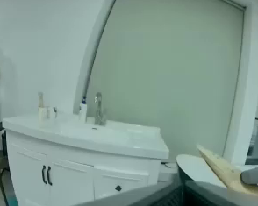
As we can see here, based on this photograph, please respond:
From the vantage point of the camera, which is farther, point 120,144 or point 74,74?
point 74,74

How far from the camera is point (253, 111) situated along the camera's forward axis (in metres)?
0.972

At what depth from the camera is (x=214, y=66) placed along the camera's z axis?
1211 mm

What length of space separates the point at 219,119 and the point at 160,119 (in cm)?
67.1

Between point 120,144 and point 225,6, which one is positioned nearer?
point 120,144

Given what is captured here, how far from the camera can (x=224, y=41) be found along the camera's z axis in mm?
1200

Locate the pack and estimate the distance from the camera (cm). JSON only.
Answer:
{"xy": [221, 167], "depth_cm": 18.0}

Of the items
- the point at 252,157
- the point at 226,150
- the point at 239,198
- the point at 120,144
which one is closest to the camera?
the point at 239,198

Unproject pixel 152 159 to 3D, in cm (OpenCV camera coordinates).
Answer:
(10.6, 28.9, 64.8)

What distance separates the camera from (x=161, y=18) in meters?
1.304

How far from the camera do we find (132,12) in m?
1.349

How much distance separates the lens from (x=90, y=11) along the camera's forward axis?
1.223 metres

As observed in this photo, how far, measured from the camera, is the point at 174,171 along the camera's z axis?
1.084 metres

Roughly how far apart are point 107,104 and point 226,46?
144.6 cm

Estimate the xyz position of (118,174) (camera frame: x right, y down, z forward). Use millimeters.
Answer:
(-72, 367, 662)

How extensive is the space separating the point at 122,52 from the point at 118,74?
8.75 inches

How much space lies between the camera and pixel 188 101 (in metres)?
1.243

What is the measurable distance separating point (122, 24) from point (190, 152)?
153.1 centimetres
